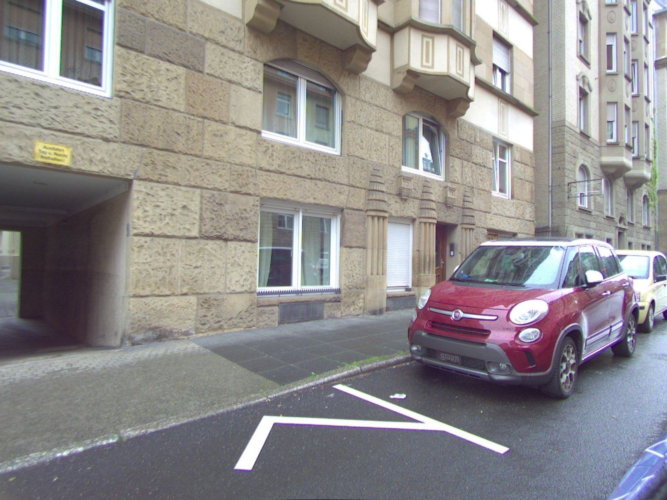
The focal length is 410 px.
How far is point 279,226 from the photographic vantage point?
11.9m

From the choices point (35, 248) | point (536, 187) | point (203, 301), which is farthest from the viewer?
point (536, 187)

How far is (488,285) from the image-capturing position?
474 centimetres

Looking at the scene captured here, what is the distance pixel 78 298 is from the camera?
27.5 ft

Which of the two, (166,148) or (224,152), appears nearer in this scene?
(166,148)

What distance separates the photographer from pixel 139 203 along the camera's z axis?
5852mm

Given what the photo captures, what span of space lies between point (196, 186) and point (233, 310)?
2.02 meters

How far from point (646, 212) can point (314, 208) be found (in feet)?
82.6

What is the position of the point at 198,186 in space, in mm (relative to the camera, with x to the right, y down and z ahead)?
(-2116, -964, 6439)

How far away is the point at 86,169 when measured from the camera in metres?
5.41

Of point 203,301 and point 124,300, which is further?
point 203,301

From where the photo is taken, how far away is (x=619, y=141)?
19483 millimetres

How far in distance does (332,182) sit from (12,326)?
9101 mm

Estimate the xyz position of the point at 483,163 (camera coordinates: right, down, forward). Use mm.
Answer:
(4436, -2479, 12300)

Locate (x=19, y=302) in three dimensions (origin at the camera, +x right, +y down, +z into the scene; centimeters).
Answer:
(-948, 152, 1234)

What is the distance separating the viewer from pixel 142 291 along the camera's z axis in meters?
5.86

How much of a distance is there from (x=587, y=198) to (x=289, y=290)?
16.8 meters

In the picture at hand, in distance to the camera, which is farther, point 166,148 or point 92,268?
point 92,268

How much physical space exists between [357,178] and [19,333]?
819 centimetres

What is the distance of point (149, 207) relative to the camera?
5.93 metres

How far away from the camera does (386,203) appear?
9092 millimetres

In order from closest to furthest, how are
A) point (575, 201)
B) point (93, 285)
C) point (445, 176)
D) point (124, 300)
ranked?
point (124, 300) < point (93, 285) < point (445, 176) < point (575, 201)

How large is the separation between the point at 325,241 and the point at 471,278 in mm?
4222
